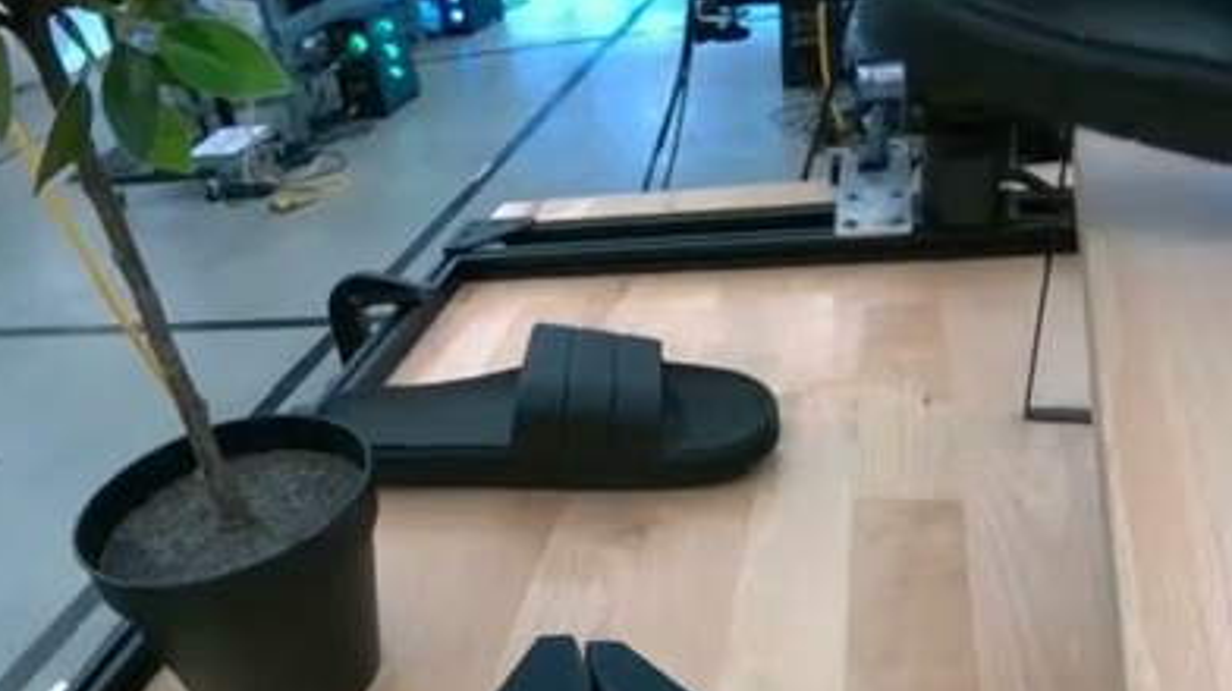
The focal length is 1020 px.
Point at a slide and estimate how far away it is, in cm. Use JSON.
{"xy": [561, 419], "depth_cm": 51.0}
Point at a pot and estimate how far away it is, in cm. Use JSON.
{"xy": [237, 563], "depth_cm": 38.2}
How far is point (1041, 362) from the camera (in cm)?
55.2
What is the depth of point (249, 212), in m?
4.031
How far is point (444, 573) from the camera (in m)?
0.497
